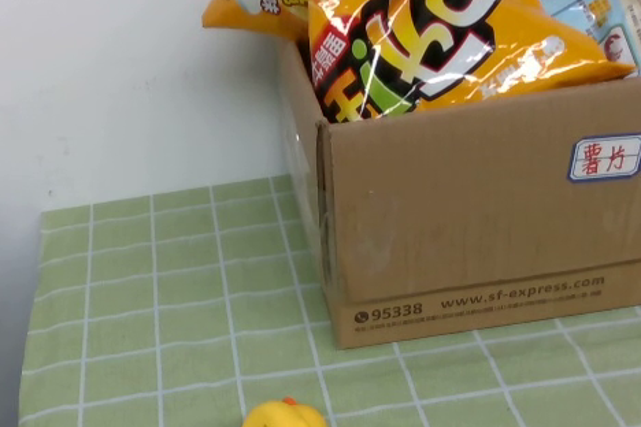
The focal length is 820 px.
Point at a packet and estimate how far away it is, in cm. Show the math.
Pixel: (392, 54)
Edge pixels: (312, 57), (604, 57)
Apparent span = 604 − 312 = 292 px
Real span ≈ 15.9 cm
Depth = focal length × real span / apparent span = 820 × 15.9 / 292 = 44.7 cm
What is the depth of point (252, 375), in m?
0.535
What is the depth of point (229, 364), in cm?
54.7
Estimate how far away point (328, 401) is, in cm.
50.4
